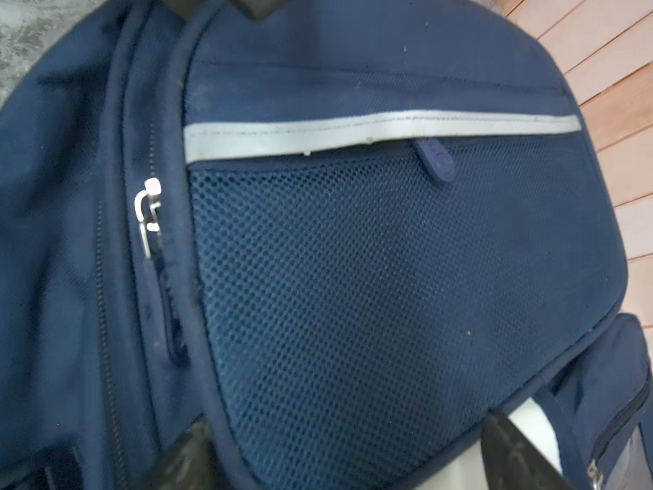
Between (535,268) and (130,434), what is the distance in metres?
0.164

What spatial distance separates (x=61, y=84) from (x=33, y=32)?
0.136m

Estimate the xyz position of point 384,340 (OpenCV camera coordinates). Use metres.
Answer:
(0.018, 0.027, 0.113)

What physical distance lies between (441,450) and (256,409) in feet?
0.200

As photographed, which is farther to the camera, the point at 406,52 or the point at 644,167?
the point at 644,167

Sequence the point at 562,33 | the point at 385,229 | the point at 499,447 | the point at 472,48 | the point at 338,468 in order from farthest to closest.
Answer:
the point at 562,33, the point at 472,48, the point at 385,229, the point at 338,468, the point at 499,447

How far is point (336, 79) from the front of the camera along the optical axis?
118 mm

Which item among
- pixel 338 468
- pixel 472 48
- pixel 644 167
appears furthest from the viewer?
pixel 644 167

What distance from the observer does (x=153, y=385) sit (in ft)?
0.334

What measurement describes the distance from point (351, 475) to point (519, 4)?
66.4 centimetres

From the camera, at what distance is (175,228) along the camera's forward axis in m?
0.090

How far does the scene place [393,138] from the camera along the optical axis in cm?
12.8

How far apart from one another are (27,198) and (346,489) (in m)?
0.128

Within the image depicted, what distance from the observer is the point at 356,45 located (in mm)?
124

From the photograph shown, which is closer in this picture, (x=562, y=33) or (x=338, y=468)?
(x=338, y=468)

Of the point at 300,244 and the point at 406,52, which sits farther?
the point at 406,52

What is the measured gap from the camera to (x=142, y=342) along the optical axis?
10.3 cm

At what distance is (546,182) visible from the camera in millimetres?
182

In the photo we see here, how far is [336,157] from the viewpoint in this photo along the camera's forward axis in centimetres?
11.5

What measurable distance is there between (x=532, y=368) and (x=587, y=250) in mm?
83

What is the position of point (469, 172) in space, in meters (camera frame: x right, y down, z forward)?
(0.062, -0.030, 0.151)

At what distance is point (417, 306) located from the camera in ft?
0.400

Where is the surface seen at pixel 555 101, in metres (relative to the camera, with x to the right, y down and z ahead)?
(0.136, -0.080, 0.202)
